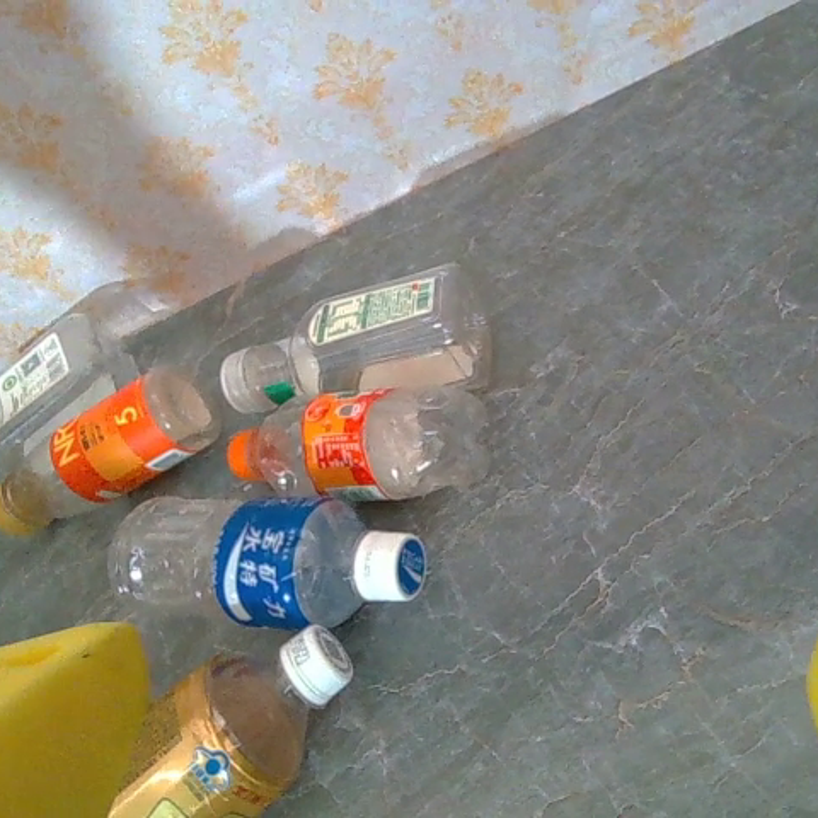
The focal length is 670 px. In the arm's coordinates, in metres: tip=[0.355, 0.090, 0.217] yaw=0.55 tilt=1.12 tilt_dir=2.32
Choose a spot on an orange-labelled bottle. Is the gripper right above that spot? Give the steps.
Orange-labelled bottle: pixel (358, 447)
Where the gripper would land: (688, 795)
Gap right in the picture: about -0.121 m
Gap up in the picture: about 0.147 m
Picture right, in the arm's axes = (cos(yaw), sin(yaw)) = (cos(0.55), sin(0.55)) = (0.853, 0.523)
Picture up, in the arm's axes = (-sin(yaw), cos(yaw)) = (-0.523, 0.853)
Move = gap right * picture right + gap up * picture up = -0.121 * (0.853, 0.523) + 0.147 * (-0.523, 0.853) = (-0.180, 0.062) m
New position = tip + move = (0.355, 0.090) + (-0.180, 0.062) = (0.175, 0.152) m
Distance to move = sqrt((-0.180)^2 + 0.062^2) = 0.190 m
Lined up (within 0.02 m)? 0.190 >= 0.02, so no
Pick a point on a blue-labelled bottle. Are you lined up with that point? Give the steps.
Blue-labelled bottle: pixel (266, 563)
Where the gripper would land: (688, 795)
Gap right in the picture: about -0.155 m
Gap up in the picture: about 0.089 m
Picture right, in the arm's axes = (cos(yaw), sin(yaw)) = (cos(0.55), sin(0.55)) = (0.853, 0.523)
Picture up, in the arm's axes = (-sin(yaw), cos(yaw)) = (-0.523, 0.853)
Move = gap right * picture right + gap up * picture up = -0.155 * (0.853, 0.523) + 0.089 * (-0.523, 0.853) = (-0.179, -0.005) m
New position = tip + move = (0.355, 0.090) + (-0.179, -0.005) = (0.176, 0.085) m
Distance to move = sqrt((-0.179)^2 + (-0.005)^2) = 0.179 m
Lined up (within 0.02 m)? 0.179 >= 0.02, so no
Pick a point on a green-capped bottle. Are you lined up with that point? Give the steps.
Green-capped bottle: pixel (375, 333)
Where the gripper would land: (688, 795)
Gap right in the picture: about -0.115 m
Gap up in the picture: about 0.215 m
Picture right, in the arm's axes = (cos(yaw), sin(yaw)) = (cos(0.55), sin(0.55)) = (0.853, 0.523)
Picture up, in the arm's axes = (-sin(yaw), cos(yaw)) = (-0.523, 0.853)
Move = gap right * picture right + gap up * picture up = -0.115 * (0.853, 0.523) + 0.215 * (-0.523, 0.853) = (-0.211, 0.123) m
New position = tip + move = (0.355, 0.090) + (-0.211, 0.123) = (0.144, 0.213) m
Distance to move = sqrt((-0.211)^2 + 0.123^2) = 0.244 m
Lined up (within 0.02 m)? 0.244 >= 0.02, so no
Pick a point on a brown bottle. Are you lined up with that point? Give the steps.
Brown bottle: pixel (232, 742)
Where the gripper would land: (688, 795)
Gap right in the picture: about -0.161 m
Gap up in the picture: about 0.019 m
Picture right, in the arm's axes = (cos(yaw), sin(yaw)) = (cos(0.55), sin(0.55)) = (0.853, 0.523)
Picture up, in the arm's axes = (-sin(yaw), cos(yaw)) = (-0.523, 0.853)
Move = gap right * picture right + gap up * picture up = -0.161 * (0.853, 0.523) + 0.019 * (-0.523, 0.853) = (-0.147, -0.068) m
New position = tip + move = (0.355, 0.090) + (-0.147, -0.068) = (0.208, 0.022) m
Distance to move = sqrt((-0.147)^2 + (-0.068)^2) = 0.162 m
Lined up (within 0.02 m)? 0.162 >= 0.02, so no
